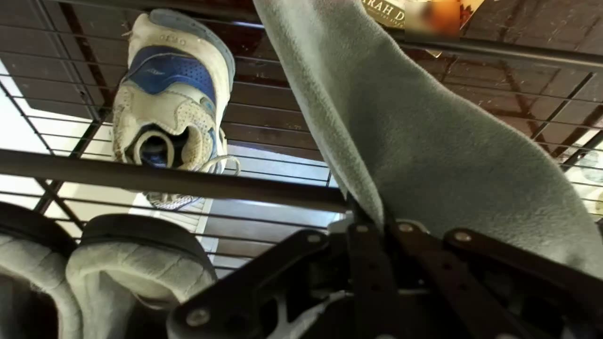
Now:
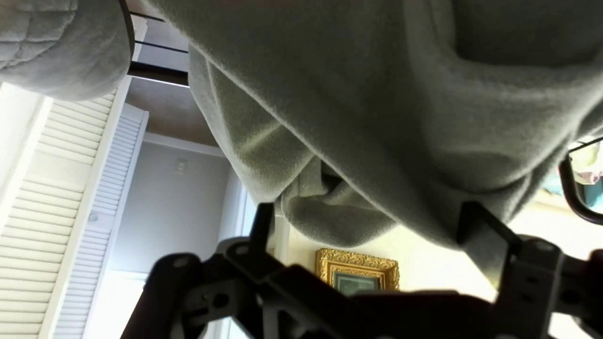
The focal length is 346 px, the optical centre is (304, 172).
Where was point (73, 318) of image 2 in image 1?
out of view
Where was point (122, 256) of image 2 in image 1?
out of view
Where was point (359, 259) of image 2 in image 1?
out of view
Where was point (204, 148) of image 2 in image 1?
hidden
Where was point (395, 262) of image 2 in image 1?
out of view
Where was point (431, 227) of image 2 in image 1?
moved
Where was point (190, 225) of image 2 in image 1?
out of view
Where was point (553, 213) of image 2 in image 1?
out of view
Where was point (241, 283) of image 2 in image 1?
on the gripper
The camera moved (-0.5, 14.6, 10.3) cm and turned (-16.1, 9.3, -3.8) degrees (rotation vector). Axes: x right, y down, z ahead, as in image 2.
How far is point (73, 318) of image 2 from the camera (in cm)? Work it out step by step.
Same point in image 1: out of view, so can't triangulate
Estimated depth ≈ 207.9 cm
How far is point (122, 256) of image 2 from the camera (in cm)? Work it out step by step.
Same point in image 1: out of view, so can't triangulate
Estimated depth ≈ 256.0 cm
